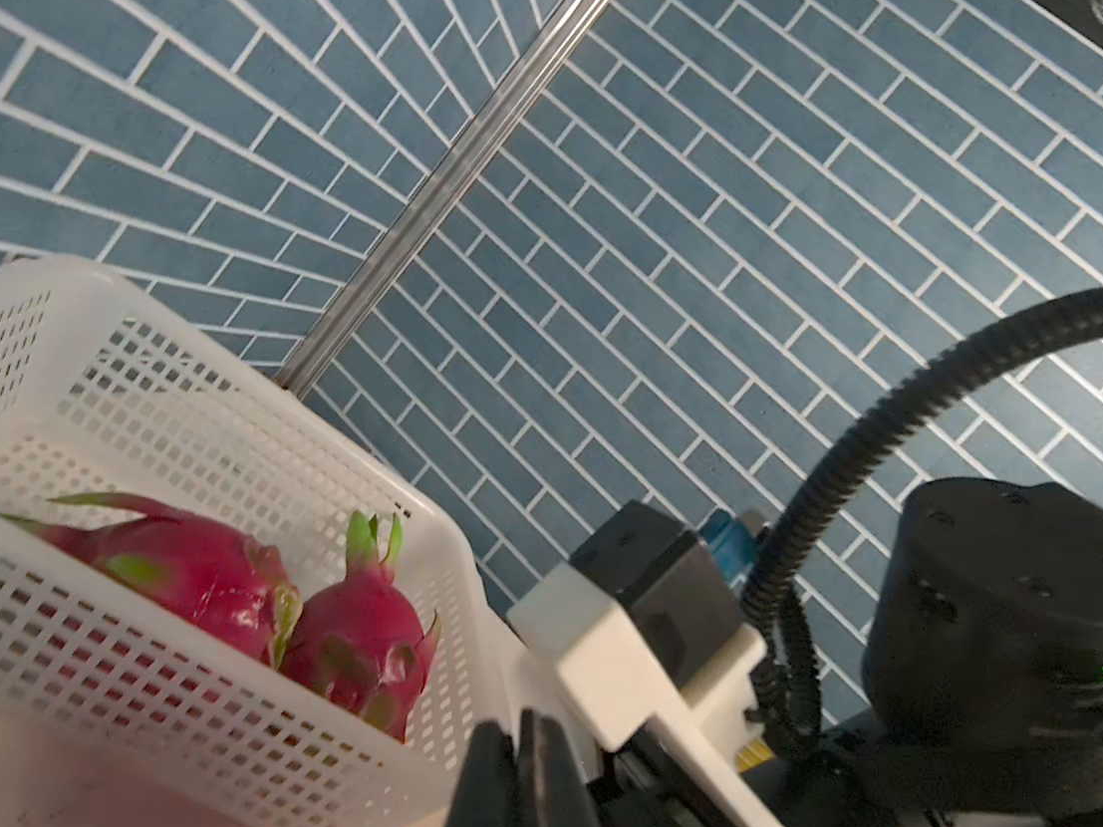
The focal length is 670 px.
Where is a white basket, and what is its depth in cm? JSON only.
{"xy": [21, 387], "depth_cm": 42.3}
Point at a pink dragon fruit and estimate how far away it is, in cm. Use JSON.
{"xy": [360, 657], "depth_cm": 36.1}
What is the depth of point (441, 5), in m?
0.597
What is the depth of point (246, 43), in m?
0.456
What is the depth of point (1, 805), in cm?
27.5
